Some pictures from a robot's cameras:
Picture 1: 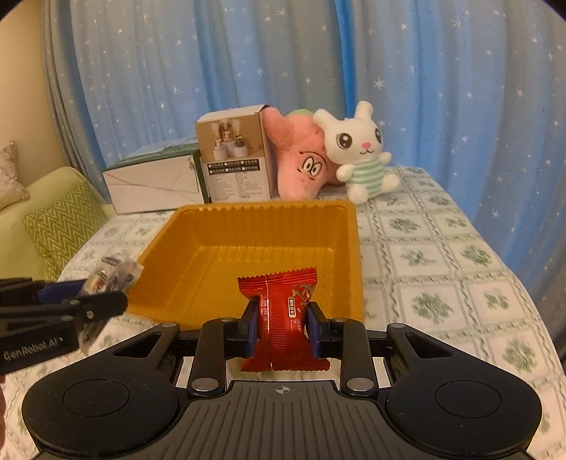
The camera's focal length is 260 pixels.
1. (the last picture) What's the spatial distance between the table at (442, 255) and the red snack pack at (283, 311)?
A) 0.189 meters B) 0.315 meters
B)
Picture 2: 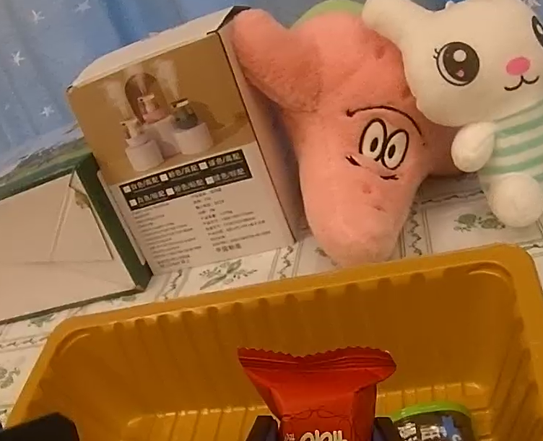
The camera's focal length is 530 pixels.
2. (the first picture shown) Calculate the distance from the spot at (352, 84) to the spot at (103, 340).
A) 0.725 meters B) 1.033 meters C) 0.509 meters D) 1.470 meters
A)
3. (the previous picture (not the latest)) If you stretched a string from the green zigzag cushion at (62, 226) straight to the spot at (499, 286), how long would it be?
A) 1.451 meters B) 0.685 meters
A)
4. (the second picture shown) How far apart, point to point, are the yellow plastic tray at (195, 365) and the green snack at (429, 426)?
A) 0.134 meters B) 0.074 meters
A)
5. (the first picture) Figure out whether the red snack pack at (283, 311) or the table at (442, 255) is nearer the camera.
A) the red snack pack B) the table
A)
